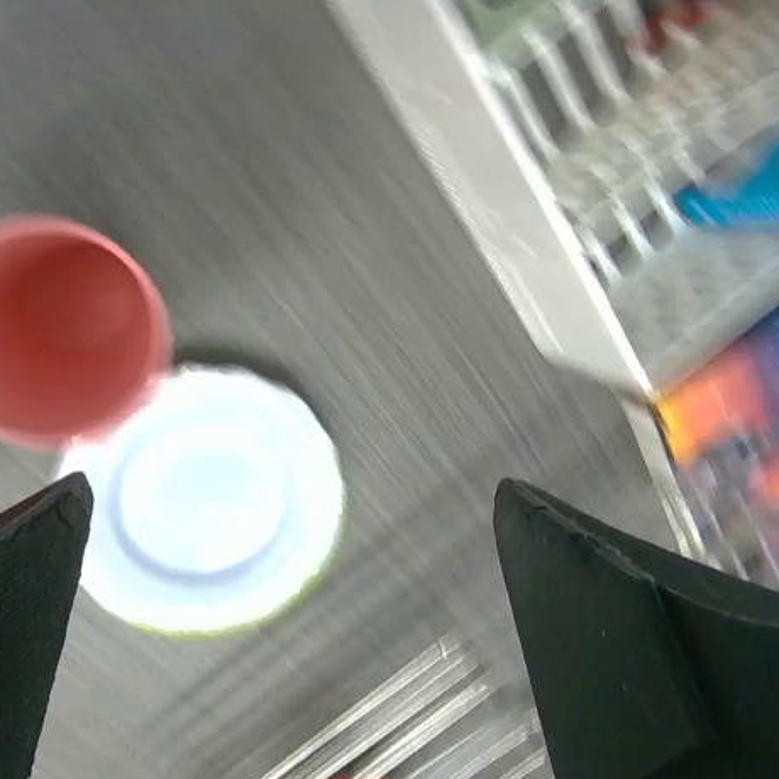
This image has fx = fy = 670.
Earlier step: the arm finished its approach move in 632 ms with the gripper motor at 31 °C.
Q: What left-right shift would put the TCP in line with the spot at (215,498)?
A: 4.9 cm to the left
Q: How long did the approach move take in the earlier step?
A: The approach move took 632 ms.
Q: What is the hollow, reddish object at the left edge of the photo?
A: It is a cup.
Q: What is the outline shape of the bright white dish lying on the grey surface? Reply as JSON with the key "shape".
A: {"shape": "round"}
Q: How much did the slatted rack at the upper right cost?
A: The photo can't show what the rack cost, so I can't tell.
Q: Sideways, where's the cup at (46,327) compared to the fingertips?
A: 12.0 cm to the left
